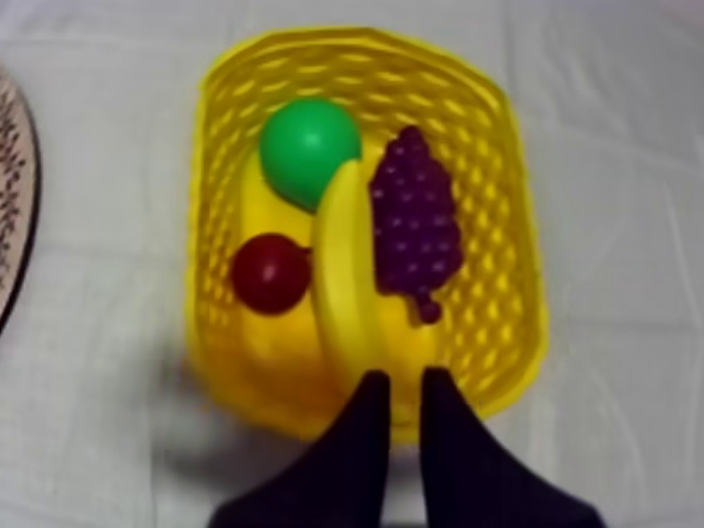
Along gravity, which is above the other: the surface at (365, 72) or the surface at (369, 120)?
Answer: the surface at (365, 72)
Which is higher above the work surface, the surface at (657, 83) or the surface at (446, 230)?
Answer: the surface at (446, 230)
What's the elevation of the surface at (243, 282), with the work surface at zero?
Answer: about 35 mm
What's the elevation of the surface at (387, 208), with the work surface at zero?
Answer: about 38 mm
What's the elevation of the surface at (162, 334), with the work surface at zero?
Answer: about 0 mm
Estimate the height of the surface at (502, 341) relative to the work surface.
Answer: about 62 mm
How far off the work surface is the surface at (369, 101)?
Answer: about 40 mm
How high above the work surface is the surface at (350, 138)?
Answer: about 53 mm
